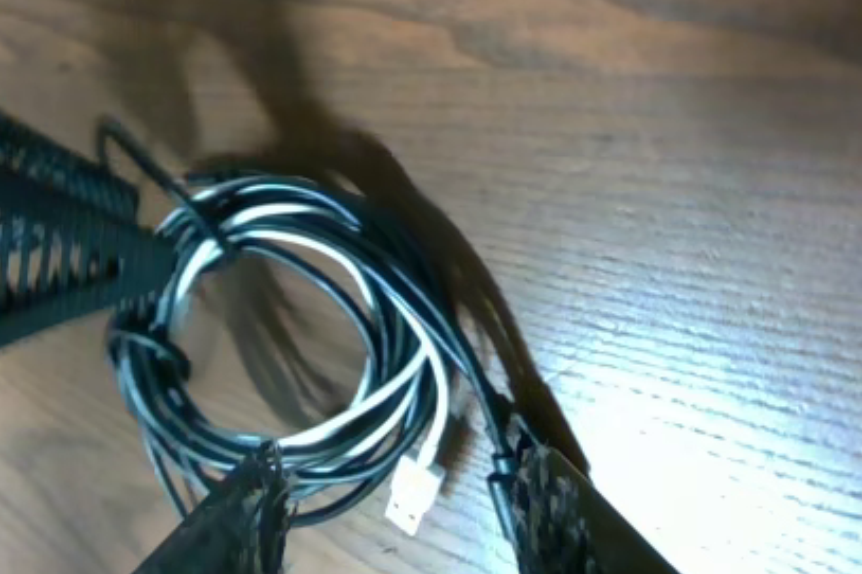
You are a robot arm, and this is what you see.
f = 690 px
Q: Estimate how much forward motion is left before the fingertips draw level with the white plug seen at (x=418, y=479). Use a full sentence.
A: The along-axis distance from the fingertips to the white plug seen at (x=418, y=479) works out to 10.3 cm.
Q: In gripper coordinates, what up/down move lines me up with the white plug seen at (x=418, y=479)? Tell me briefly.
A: Shift 8.6 cm down.
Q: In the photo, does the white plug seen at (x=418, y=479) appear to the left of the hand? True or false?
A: False.
